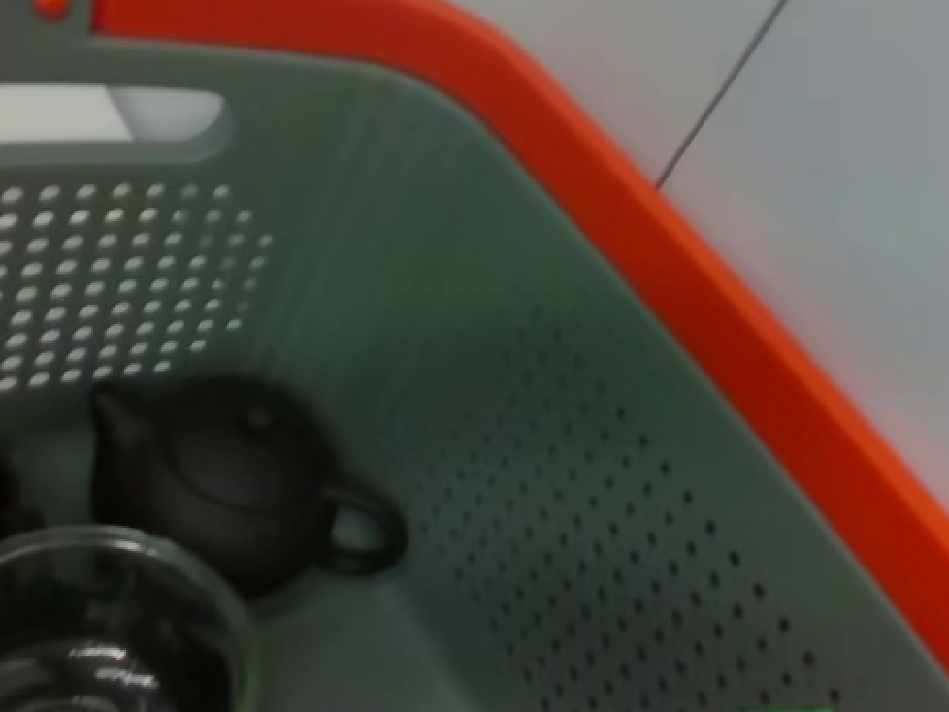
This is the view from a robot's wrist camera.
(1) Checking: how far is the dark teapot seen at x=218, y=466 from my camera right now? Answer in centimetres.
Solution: Roughly 37cm.
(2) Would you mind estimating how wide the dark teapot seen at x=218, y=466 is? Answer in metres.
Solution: Roughly 0.08m.
